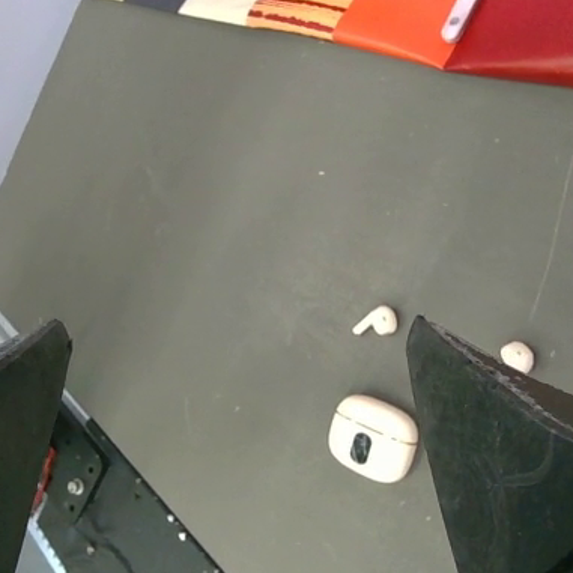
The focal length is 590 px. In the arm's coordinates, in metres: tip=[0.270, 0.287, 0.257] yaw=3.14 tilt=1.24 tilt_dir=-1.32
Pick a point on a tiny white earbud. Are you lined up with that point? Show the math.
Tiny white earbud: pixel (521, 355)
Where the gripper would land, going straight down: (486, 388)
Gap right in the picture ≈ 0.023 m
Gap up in the picture ≈ 0.016 m
Picture right, in the arm's axes = (cos(yaw), sin(yaw)) = (cos(3.14), sin(3.14)) = (-1.000, 0.002)
Picture up, in the arm's axes = (-sin(yaw), cos(yaw)) = (-0.002, -1.000)
Move = gap right × picture right + gap up × picture up = 0.023 × (-1.000, 0.002) + 0.016 × (-0.002, -1.000) = (-0.023, -0.016) m
New position = tip + move = (0.270, 0.287) + (-0.023, -0.016) = (0.247, 0.271) m
Length of the move = √((-0.023)² + (-0.016)²) = 0.028 m
Lined up (within 0.02 m)? 0.028 ≥ 0.02, so no
